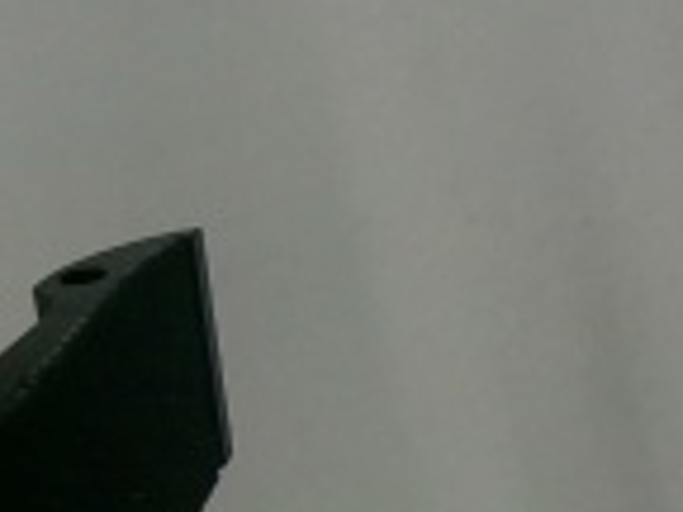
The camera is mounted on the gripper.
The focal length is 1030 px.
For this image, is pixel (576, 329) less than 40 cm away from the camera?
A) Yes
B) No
A
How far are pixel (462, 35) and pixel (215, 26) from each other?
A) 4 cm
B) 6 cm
B
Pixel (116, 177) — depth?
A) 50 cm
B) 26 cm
B
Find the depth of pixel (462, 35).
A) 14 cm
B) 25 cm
B
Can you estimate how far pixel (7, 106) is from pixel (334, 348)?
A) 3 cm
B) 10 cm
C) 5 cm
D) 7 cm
B
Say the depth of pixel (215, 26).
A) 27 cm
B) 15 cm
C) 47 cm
A
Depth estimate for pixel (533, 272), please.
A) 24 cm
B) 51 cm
A
